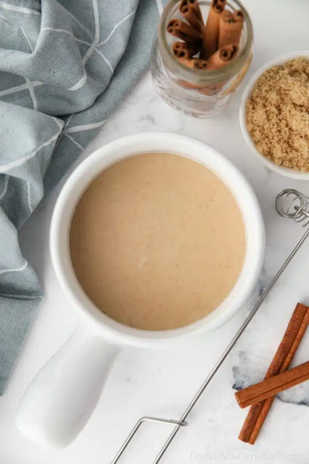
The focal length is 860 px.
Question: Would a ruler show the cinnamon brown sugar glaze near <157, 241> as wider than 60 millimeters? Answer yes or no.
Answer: Yes.

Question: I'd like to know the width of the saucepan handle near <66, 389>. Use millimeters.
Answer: Roughly 39 millimeters.

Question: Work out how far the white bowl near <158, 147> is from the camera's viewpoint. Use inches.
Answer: Roughly 20 inches.

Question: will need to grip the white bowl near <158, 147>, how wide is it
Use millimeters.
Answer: Roughly 125 millimeters.

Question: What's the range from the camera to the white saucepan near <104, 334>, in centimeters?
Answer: Roughly 50 centimeters.

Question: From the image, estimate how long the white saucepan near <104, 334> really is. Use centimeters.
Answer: Roughly 20 centimeters.

